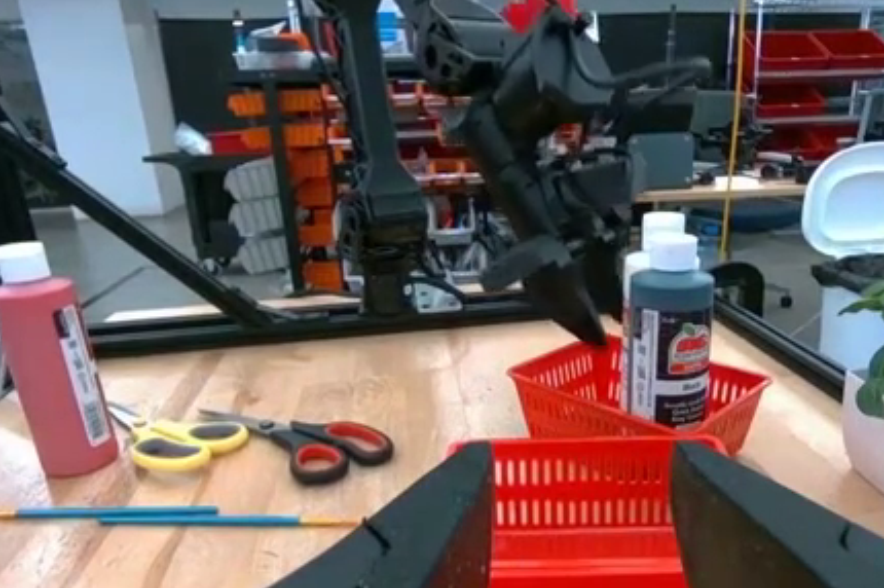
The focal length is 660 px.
| the red paint bottle at (x=33, y=299) distance from viewpoint | 431 millimetres |
| the red paint bottle at (x=33, y=299) major axis length | 165 millimetres |
